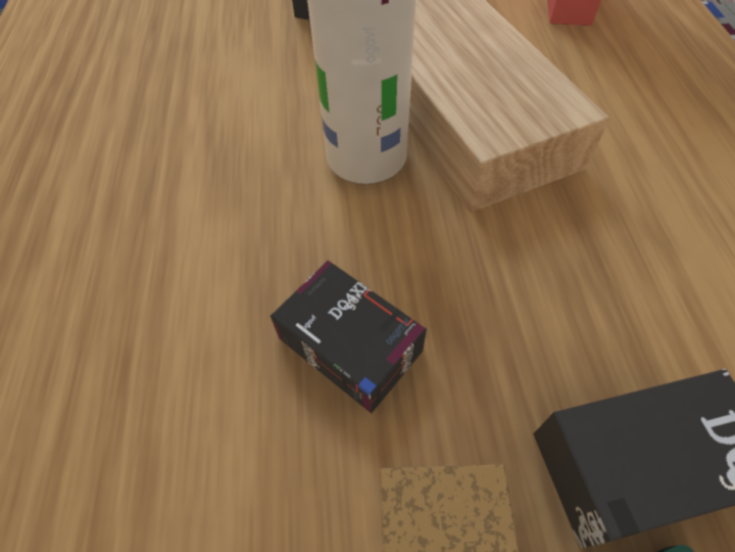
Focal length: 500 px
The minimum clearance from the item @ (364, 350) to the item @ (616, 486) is 6.5 cm.
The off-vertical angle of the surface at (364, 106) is 0°.
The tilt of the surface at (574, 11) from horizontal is 90°.
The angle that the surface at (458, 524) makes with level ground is 0°.
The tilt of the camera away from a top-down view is 33°.
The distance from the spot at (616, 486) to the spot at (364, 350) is 11.4 cm.
